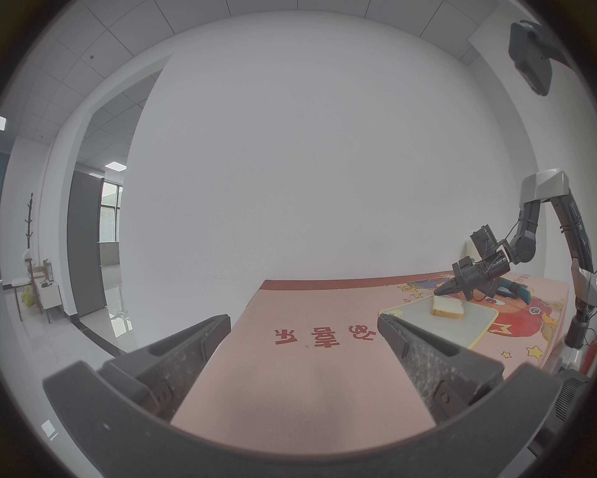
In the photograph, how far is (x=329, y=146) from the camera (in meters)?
0.606

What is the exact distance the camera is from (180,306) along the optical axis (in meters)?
0.597

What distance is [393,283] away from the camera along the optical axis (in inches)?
21.09

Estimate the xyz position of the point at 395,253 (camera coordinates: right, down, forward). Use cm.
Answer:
(39.9, 6.2, 63.1)

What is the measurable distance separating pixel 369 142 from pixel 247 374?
827 mm

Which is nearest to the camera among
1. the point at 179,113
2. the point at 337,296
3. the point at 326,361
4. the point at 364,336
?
the point at 326,361

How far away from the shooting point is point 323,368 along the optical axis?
17.5 centimetres

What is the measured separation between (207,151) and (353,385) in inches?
32.96

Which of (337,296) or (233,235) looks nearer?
(337,296)

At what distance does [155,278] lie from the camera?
1.943ft

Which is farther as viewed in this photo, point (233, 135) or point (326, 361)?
point (233, 135)

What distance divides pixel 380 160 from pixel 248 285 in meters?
0.758

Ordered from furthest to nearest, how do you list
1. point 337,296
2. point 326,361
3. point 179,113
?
point 179,113, point 337,296, point 326,361

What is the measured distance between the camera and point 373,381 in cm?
14.3

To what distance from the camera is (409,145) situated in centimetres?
61.6

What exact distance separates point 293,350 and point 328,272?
42.4 cm

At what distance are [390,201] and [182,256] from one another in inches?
36.01

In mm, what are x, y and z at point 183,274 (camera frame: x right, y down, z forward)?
(-507, 154, 597)

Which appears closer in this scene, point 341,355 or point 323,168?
point 341,355

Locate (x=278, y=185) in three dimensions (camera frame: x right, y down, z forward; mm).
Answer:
(-87, -206, 605)

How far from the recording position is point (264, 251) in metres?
0.609

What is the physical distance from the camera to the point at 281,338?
0.248 meters

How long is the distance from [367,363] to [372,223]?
21.28 inches
